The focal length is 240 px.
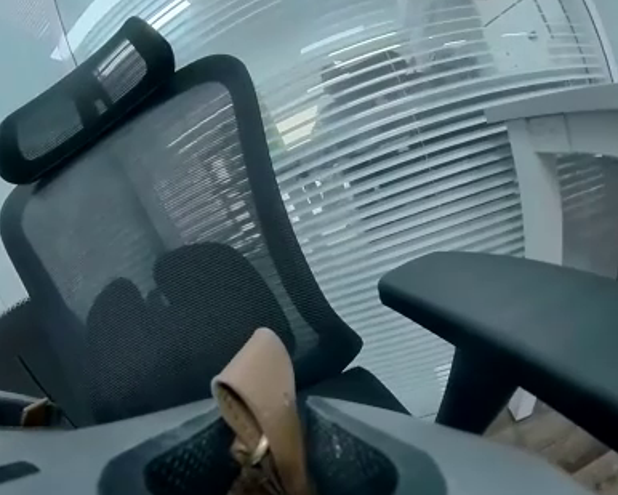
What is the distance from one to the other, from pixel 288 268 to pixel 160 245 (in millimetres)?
189

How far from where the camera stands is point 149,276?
299mm

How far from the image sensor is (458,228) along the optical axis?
1.329 ft

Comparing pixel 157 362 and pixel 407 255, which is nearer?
pixel 157 362

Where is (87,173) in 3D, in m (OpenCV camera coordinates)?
(-0.364, -0.137, 0.302)

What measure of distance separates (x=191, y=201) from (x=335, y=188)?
0.744ft

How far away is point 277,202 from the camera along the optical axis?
0.330 metres

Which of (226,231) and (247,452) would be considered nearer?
(247,452)

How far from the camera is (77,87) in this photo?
0.272 meters

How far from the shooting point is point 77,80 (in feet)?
0.889

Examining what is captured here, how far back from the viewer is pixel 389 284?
0.688 ft

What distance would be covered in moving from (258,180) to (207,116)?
0.131m

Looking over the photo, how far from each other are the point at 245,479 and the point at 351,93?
449 mm

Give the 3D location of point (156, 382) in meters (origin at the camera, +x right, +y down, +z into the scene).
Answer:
(-0.231, 0.205, 0.289)

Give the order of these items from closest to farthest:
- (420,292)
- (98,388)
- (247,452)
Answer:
(247,452), (420,292), (98,388)

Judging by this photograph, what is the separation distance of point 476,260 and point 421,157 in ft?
0.831

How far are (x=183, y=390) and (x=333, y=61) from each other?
56.3 cm

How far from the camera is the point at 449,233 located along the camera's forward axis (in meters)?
0.408

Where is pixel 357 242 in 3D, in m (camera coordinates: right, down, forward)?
(0.085, -0.009, 0.424)

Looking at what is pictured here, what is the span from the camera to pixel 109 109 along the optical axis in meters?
0.293

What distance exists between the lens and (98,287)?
11.32 inches

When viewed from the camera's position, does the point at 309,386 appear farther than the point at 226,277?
Yes

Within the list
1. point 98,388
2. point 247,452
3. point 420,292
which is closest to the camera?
point 247,452
